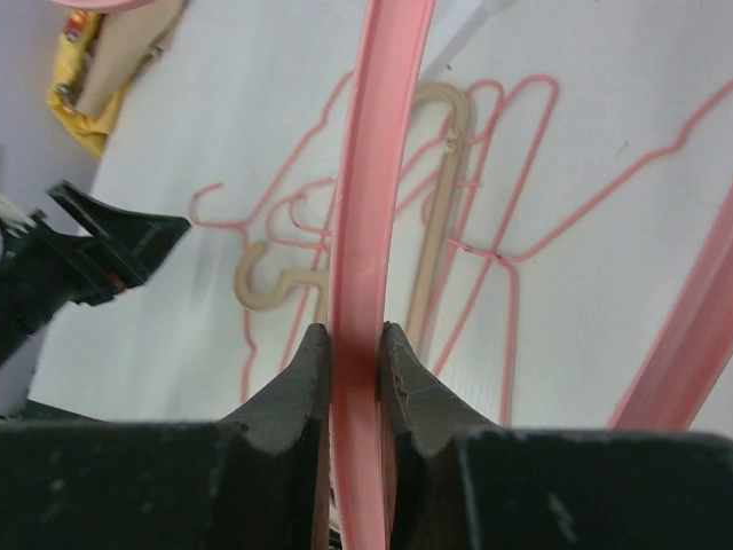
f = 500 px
Query: If I'm looking through this camera, how far away is point column 723, row 155 (inches)? Round it. Number only.
Result: 14
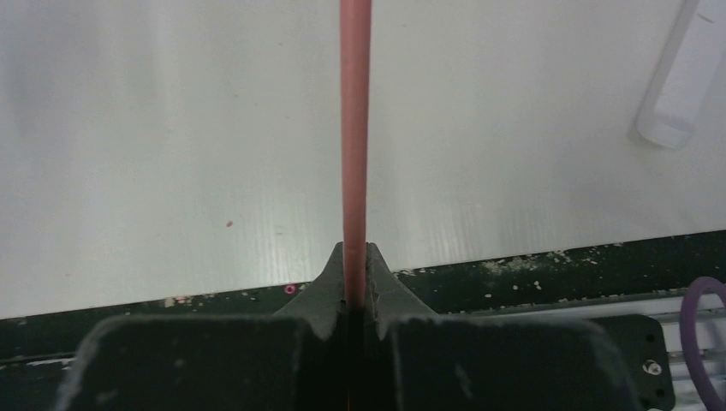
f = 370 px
Query: If I'm looking through this camera, how far away is point column 403, row 61 (inches)? Round it. Number only.
Result: 12
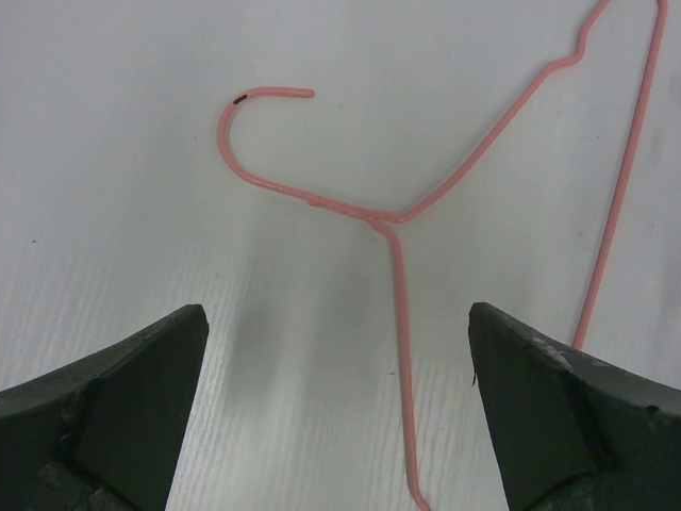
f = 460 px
Query: If I'm looking through this camera, how far away is point column 284, row 134 (inches)? Round it. Number only.
Result: 9
